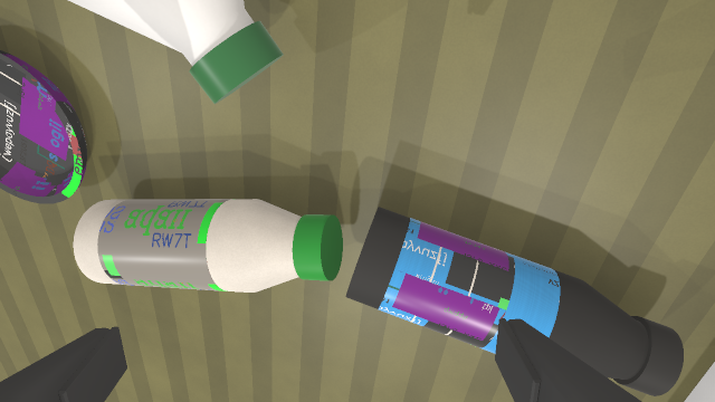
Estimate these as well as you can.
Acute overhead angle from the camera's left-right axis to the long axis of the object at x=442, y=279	15 degrees
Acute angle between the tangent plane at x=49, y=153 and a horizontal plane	0 degrees
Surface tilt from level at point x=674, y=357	52 degrees
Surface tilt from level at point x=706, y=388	90 degrees
